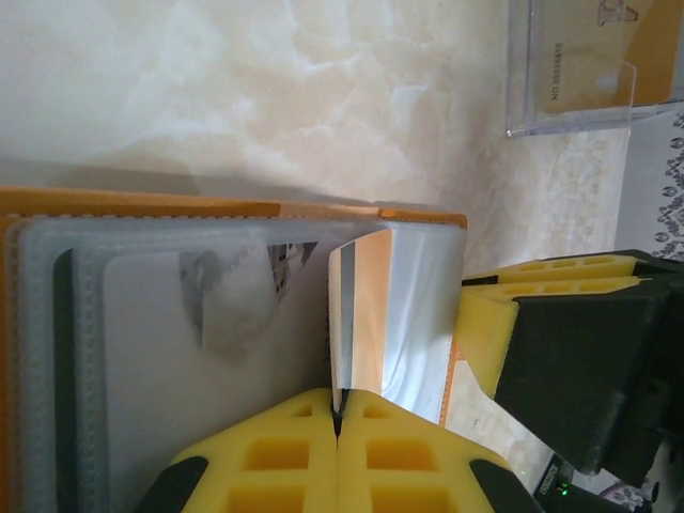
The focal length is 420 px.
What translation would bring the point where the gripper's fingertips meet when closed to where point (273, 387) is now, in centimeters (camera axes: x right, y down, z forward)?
(-1.5, -0.5, 0.2)

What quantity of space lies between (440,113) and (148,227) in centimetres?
11.4

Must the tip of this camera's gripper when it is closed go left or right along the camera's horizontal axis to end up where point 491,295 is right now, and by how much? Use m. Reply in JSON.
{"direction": "right", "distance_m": 0.052}

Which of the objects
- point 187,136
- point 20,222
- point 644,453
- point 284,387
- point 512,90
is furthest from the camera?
point 512,90

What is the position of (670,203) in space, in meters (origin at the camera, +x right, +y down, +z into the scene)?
(0.420, -0.071, 0.520)

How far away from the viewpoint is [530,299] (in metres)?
0.128

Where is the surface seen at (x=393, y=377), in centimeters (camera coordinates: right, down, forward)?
(1.9, 3.8, 13.5)

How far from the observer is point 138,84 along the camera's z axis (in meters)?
0.070

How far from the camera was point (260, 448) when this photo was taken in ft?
0.234

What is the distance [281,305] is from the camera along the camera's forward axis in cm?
9.5

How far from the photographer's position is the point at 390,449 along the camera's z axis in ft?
0.234

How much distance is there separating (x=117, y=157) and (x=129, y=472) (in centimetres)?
5.2

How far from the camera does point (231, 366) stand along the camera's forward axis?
8.4 cm

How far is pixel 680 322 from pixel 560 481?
352 millimetres

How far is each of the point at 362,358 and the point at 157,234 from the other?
0.068 m

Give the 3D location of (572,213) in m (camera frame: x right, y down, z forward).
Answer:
(0.183, -0.036, 0.321)

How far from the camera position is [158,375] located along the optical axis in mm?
71

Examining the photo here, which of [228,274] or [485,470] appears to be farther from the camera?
[228,274]

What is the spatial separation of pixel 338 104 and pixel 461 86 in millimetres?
71

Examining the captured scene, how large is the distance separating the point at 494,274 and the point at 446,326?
34mm

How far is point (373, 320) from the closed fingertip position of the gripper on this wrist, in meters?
0.034

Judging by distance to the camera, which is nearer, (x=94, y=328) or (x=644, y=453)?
(x=94, y=328)

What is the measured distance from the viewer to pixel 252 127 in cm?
8.8

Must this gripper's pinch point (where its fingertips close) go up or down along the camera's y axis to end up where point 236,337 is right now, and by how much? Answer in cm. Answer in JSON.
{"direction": "up", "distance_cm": 1.9}

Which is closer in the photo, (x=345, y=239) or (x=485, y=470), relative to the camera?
(x=485, y=470)

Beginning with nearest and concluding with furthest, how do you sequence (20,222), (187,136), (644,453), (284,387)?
(20,222)
(187,136)
(284,387)
(644,453)

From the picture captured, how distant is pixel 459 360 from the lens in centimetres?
19.2
